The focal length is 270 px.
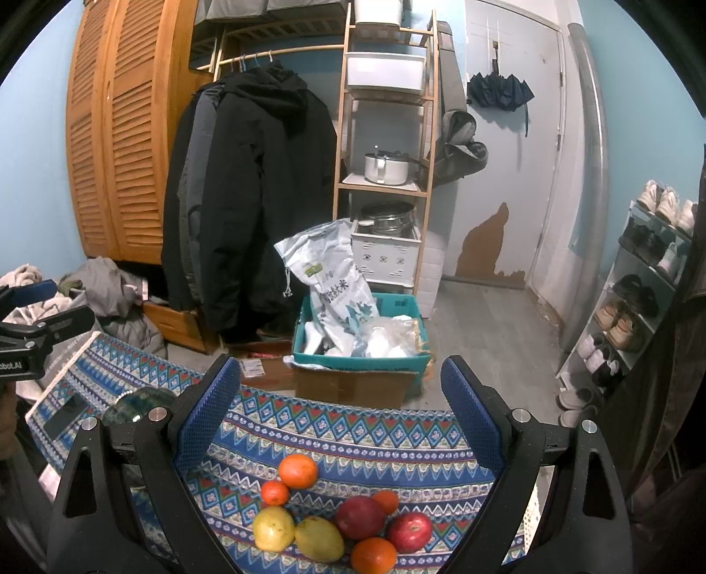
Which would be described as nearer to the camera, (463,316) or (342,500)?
(342,500)

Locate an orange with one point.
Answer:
(373, 555)

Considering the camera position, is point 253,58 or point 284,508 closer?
point 284,508

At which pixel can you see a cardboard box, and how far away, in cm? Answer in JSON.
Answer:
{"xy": [353, 387], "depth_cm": 69.4}

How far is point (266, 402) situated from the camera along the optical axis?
0.478 metres

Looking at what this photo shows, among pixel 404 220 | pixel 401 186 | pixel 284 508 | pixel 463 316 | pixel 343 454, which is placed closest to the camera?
pixel 284 508

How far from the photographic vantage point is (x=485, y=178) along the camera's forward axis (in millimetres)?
1349

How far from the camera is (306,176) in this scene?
75.3 centimetres

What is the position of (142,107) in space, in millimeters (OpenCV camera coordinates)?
(-631, -564, 547)

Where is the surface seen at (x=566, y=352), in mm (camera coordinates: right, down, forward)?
(1225, 364, 1075)

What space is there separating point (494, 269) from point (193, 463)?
1903mm

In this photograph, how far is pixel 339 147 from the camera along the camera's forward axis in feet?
2.436

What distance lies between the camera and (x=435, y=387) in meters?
0.967

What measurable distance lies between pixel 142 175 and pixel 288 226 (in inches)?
22.04

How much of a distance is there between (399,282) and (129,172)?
3.330ft

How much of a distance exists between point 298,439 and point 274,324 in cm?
66.6

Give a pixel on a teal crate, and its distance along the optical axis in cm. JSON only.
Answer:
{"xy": [362, 353], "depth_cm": 67.6}

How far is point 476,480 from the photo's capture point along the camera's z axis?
1.124 feet

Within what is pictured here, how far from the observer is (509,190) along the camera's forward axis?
53.22 inches

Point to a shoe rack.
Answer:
(640, 287)

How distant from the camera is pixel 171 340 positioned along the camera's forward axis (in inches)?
40.23
